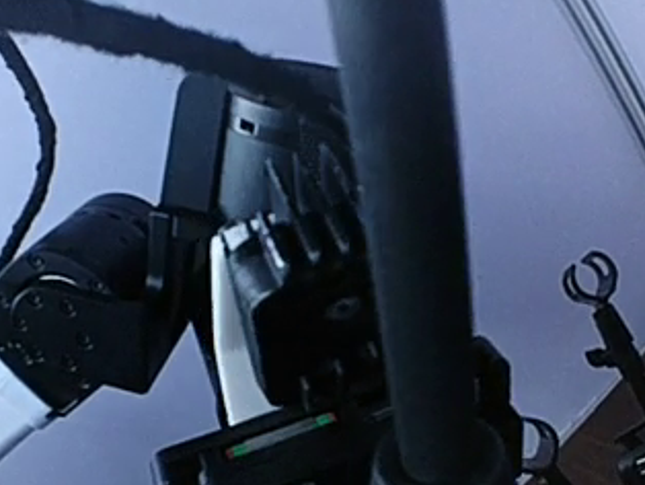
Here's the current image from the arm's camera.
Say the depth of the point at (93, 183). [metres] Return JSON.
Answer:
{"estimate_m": 0.587}
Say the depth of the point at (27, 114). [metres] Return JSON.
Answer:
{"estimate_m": 0.563}
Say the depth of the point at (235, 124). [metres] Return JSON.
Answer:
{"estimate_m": 0.217}
